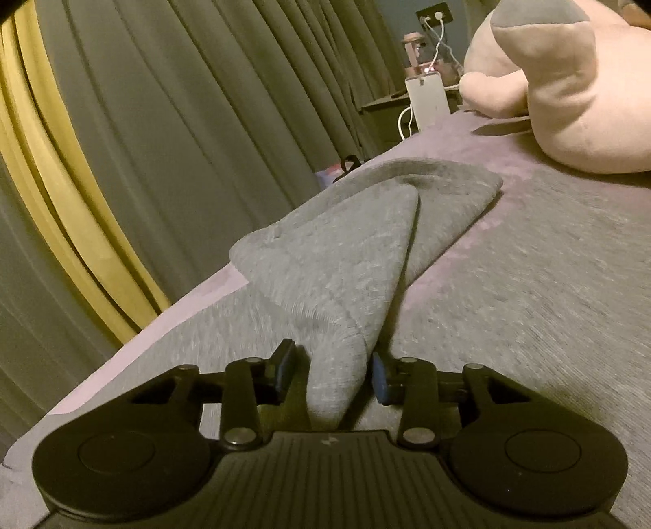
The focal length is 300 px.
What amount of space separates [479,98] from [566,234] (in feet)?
0.751

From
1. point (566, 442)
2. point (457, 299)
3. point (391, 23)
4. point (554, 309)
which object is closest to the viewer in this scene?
point (566, 442)

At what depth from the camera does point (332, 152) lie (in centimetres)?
105.3

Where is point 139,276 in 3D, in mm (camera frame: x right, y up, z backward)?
(-635, 6, -852)

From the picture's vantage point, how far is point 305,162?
101.2cm

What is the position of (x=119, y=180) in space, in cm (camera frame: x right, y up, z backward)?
(-66.3, 30.4, -73.7)

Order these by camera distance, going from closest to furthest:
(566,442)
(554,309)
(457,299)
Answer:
(566,442)
(554,309)
(457,299)

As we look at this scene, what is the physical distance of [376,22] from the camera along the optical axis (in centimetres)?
99.6

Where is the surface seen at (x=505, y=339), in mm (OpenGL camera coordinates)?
(84, -30, -129)

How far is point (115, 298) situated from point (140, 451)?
997 mm

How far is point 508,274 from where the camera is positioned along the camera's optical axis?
6.18 inches

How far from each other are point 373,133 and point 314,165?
0.291 m

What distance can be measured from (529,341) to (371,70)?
4.273 feet

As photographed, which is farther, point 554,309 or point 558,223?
point 558,223

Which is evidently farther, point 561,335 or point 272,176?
point 272,176

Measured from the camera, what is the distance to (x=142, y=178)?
77.7 cm

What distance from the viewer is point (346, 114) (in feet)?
3.449

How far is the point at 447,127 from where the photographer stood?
1.394 feet

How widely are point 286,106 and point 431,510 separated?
111.9 cm

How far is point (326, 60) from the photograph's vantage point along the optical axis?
959 millimetres

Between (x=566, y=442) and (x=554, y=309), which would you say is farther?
(x=554, y=309)

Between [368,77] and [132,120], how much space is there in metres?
0.922

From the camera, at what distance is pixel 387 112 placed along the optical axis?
97.8cm
